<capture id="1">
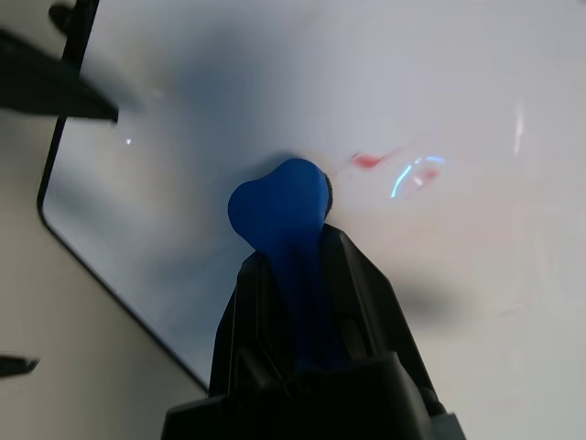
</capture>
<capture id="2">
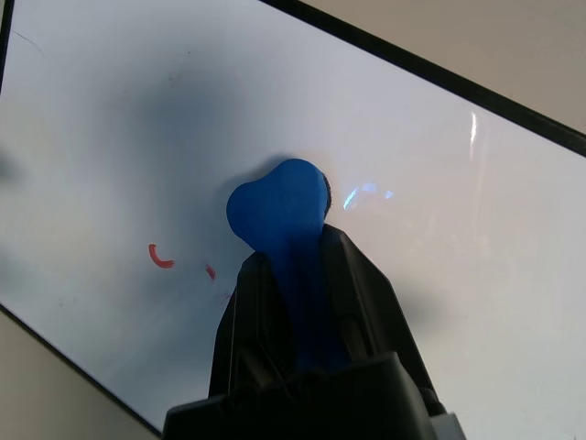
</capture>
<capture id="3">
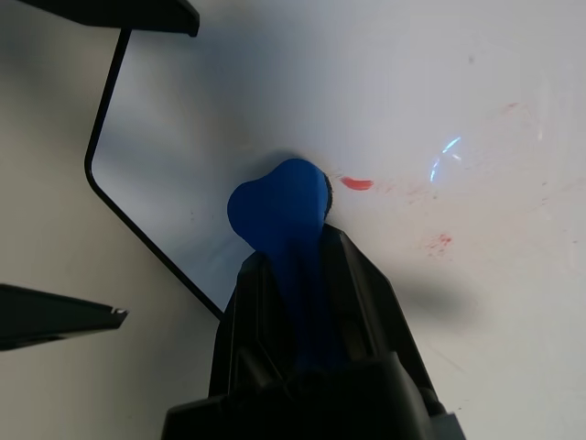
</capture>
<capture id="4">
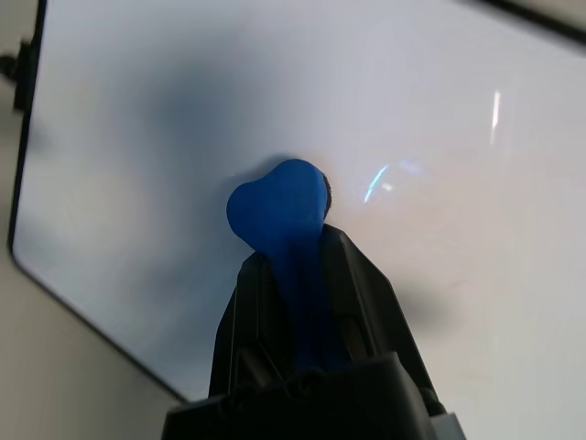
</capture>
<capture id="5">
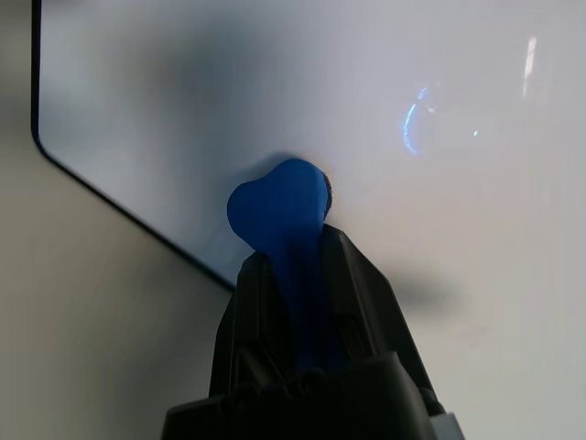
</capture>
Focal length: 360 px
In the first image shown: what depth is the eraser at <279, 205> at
roughly 122mm
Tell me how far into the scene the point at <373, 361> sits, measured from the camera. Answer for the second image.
roughly 66mm
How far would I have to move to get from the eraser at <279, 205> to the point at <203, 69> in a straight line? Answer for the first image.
roughly 69mm
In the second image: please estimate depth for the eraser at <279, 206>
roughly 122mm
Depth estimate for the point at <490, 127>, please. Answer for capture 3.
roughly 121mm
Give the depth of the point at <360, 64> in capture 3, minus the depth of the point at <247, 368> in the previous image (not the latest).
42mm
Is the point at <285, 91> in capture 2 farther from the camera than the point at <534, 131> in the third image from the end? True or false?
true
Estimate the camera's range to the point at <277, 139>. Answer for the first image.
roughly 146mm
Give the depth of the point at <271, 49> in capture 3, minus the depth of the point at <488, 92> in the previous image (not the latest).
21mm
